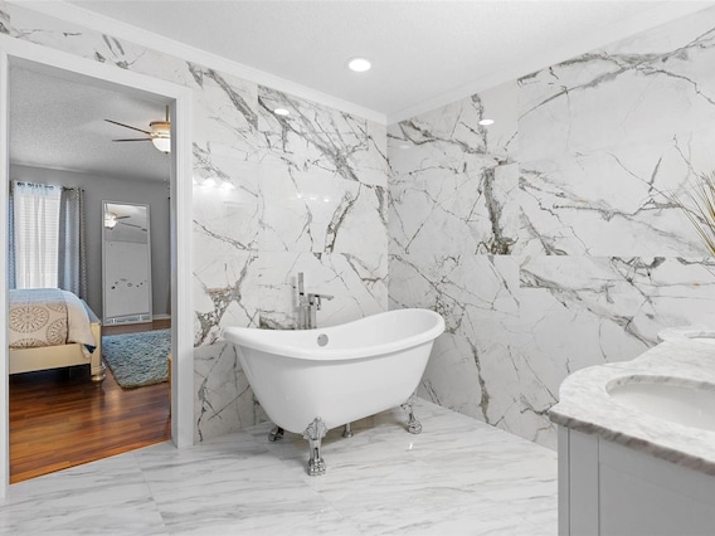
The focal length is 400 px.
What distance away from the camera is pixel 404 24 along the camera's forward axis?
2074mm

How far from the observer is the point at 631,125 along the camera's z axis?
199cm

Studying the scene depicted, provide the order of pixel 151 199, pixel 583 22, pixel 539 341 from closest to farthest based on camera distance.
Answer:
1. pixel 583 22
2. pixel 539 341
3. pixel 151 199

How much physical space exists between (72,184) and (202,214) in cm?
510

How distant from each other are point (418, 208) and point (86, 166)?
5315mm

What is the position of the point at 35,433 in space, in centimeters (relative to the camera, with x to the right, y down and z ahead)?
(-203, 105, 256)

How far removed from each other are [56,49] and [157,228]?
550cm

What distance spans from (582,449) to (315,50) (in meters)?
2.38

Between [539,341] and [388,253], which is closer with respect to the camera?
[539,341]

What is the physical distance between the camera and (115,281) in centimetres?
645

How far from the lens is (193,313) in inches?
94.2

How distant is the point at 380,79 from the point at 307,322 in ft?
5.66

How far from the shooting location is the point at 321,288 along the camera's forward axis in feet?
9.86

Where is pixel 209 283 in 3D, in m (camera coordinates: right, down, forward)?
(-0.90, 0.10, 2.45)

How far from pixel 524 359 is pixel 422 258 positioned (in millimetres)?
1058

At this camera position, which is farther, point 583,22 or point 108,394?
point 108,394

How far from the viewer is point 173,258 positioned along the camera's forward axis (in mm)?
2387

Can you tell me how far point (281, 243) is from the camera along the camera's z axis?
279 centimetres

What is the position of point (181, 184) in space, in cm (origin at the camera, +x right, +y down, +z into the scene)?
(-102, -49, 235)

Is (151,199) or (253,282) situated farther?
(151,199)

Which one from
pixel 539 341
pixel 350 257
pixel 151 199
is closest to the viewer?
pixel 539 341

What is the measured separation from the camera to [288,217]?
111 inches

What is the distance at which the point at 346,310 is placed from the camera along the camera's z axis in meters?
3.15
